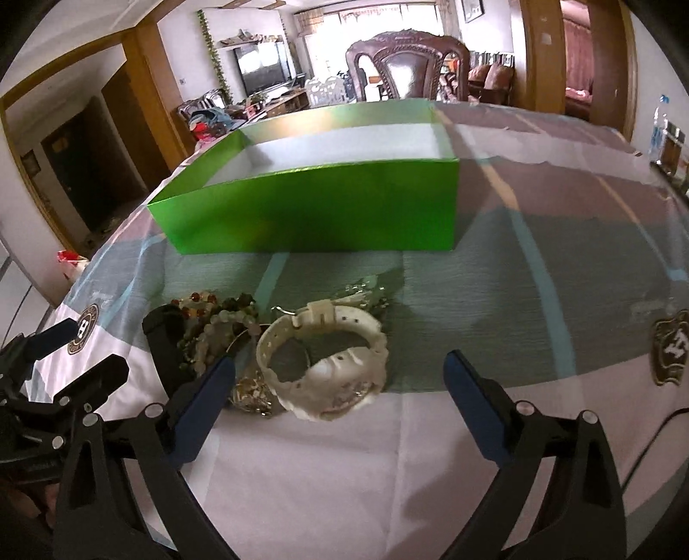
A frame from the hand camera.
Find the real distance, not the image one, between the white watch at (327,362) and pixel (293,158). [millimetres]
323 mm.
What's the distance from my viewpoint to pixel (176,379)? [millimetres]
135 mm.
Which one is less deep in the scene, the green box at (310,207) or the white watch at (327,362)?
The white watch.
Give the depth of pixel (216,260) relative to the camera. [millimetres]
235 mm.
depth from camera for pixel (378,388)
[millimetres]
114 mm.
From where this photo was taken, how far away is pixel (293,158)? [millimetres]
346 mm.
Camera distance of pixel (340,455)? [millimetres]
112 mm.
